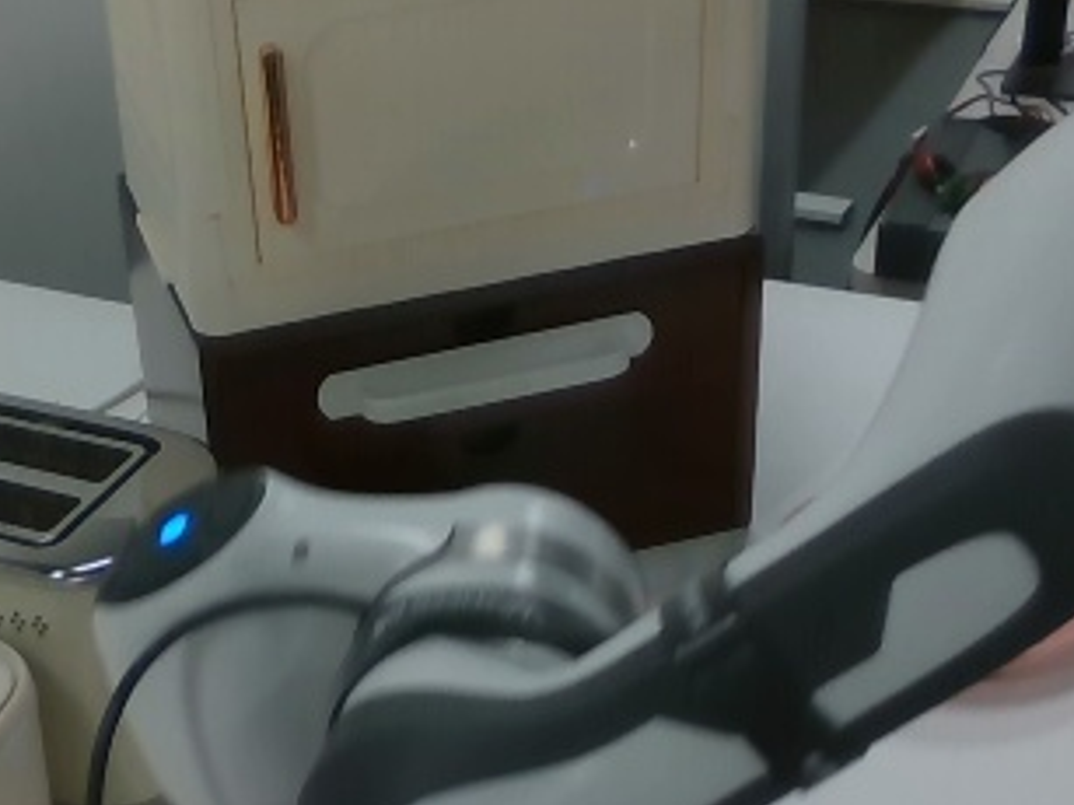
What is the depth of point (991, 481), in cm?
54.6
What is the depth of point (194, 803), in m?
0.713
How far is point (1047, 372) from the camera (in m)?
0.550
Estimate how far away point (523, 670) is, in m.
0.610
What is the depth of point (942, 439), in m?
0.556
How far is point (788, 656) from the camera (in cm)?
56.5
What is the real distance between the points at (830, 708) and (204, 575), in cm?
20.1
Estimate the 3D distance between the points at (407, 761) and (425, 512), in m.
0.119
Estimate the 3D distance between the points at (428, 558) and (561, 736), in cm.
10.9
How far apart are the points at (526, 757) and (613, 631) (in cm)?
8.6
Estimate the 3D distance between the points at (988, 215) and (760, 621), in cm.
13.4
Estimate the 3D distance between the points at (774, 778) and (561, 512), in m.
0.139
